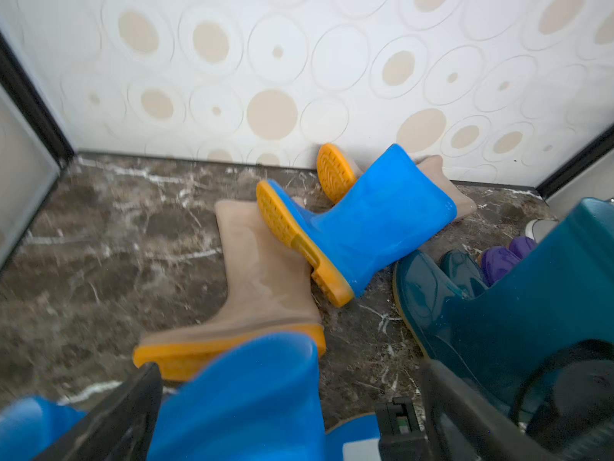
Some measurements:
Input: What's farther from the viewpoint: the point at 345,309 or the point at 478,443?
a: the point at 478,443
b: the point at 345,309
Output: b
Input: What's farther from the viewpoint: the point at 102,161 or the point at 303,320?
a: the point at 102,161
b: the point at 303,320
Output: a
Input: What's farther from the viewpoint: the point at 253,186 or the point at 374,151?
a: the point at 374,151
b: the point at 253,186
Output: a
